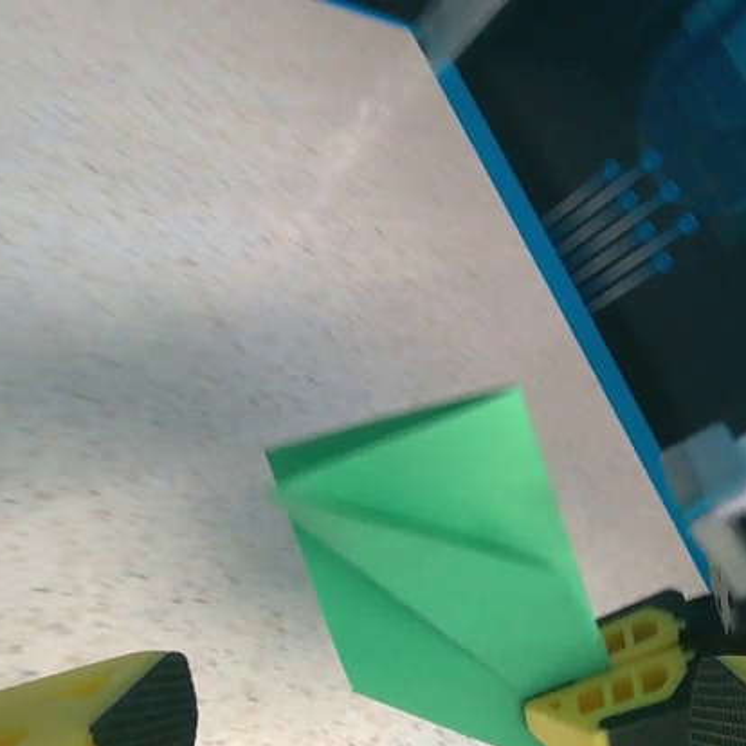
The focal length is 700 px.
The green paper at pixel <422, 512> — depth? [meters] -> 0.218 m.
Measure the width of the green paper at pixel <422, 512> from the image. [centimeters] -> Around 9.3 cm across.
